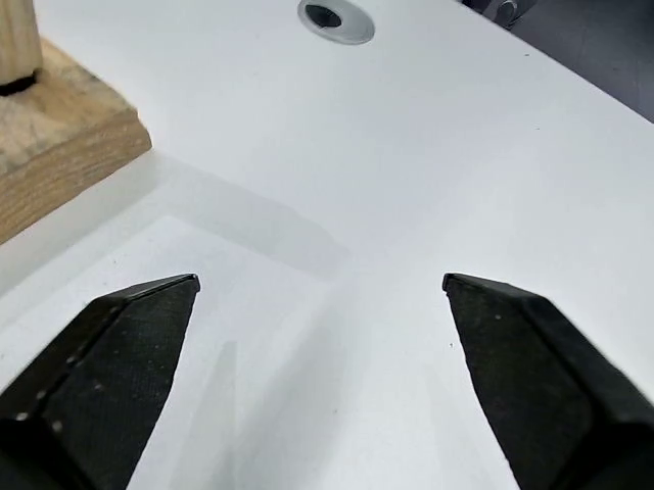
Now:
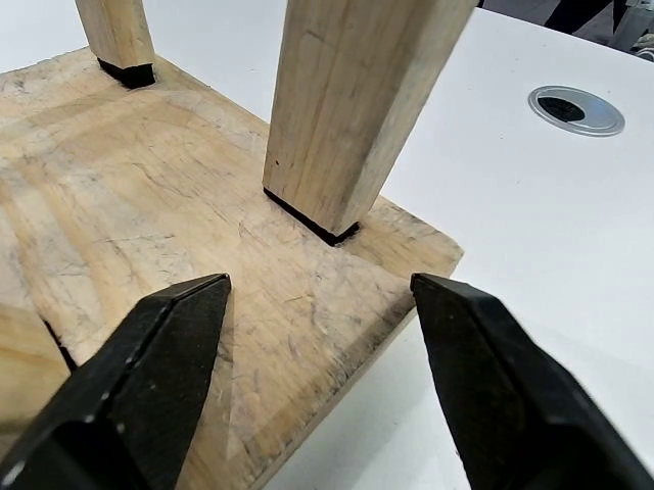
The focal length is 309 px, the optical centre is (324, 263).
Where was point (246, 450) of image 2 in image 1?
out of view
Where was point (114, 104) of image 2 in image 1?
out of view
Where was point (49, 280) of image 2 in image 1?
out of view
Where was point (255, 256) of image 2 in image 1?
out of view
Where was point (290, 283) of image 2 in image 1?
out of view
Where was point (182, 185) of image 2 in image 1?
out of view
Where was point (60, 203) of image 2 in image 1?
out of view
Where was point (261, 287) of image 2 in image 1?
out of view
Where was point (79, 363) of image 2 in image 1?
out of view
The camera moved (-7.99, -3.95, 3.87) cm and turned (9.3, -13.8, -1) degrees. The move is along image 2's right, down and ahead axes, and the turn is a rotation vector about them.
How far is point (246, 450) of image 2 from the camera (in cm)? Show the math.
Match in image 1: out of view, so can't triangulate
Depth by eye: about 7.9 cm
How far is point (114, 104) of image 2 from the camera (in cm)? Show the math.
Match in image 1: out of view, so can't triangulate
Depth by eye: about 15.7 cm
